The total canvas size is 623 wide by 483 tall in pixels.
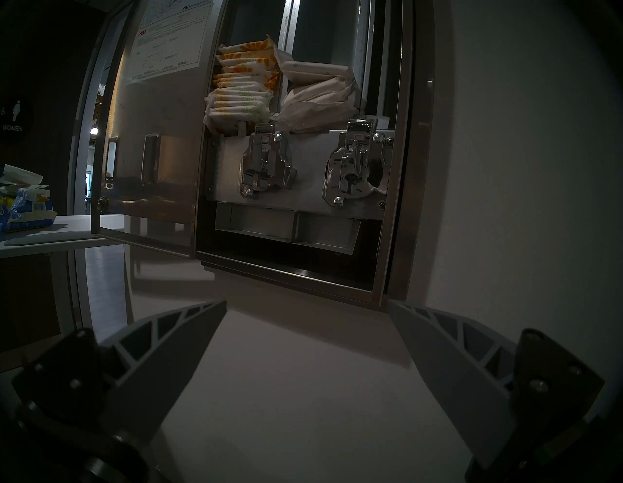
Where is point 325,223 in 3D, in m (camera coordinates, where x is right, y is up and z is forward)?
(0.022, 0.019, 0.291)

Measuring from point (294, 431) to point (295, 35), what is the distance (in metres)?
0.629

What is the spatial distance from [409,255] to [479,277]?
85 mm

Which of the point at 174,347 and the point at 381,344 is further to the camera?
the point at 381,344

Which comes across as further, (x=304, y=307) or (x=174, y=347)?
(x=304, y=307)

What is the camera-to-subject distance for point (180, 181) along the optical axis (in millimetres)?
375

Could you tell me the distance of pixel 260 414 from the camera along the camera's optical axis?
1.326 feet

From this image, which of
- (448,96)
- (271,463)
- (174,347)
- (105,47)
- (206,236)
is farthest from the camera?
(105,47)

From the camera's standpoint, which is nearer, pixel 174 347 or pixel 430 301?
pixel 174 347

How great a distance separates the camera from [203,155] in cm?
34.7

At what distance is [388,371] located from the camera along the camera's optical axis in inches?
12.18

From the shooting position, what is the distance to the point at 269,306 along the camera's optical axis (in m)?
0.376

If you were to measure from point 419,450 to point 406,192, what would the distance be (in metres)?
0.381

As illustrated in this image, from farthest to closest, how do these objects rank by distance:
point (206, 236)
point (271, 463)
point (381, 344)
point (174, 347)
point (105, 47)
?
point (105, 47) > point (271, 463) > point (206, 236) > point (381, 344) > point (174, 347)

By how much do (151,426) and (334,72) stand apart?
0.338 metres

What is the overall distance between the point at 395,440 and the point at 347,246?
312mm

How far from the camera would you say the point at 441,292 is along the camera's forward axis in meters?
0.277

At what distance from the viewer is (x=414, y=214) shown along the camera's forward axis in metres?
0.278

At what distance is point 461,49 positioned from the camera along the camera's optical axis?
0.239m

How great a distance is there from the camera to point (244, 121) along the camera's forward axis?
32.1 centimetres

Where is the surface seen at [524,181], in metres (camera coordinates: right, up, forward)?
(0.248, 0.066, 0.231)

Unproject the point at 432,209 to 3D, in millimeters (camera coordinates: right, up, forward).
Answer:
(150, 35, 274)

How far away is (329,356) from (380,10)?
481 mm
